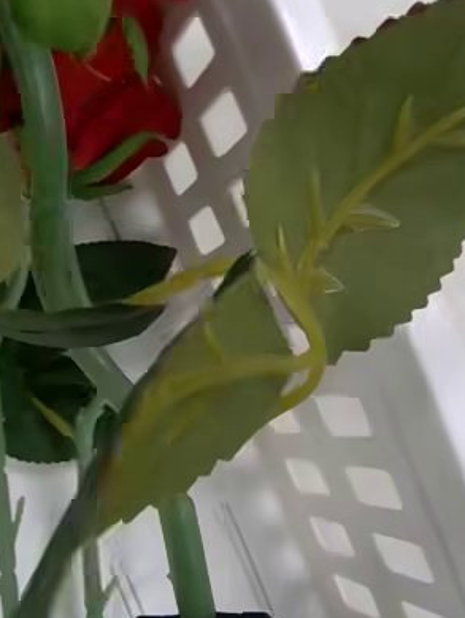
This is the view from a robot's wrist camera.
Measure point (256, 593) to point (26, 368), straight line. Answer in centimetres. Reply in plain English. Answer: About 12.7 centimeters, straight-line.
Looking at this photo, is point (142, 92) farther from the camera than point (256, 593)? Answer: no
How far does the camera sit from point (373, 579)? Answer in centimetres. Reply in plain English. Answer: The camera is 21.8 centimeters from point (373, 579).
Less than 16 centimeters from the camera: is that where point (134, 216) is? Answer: no
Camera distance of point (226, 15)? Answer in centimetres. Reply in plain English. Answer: About 17.8 centimeters.
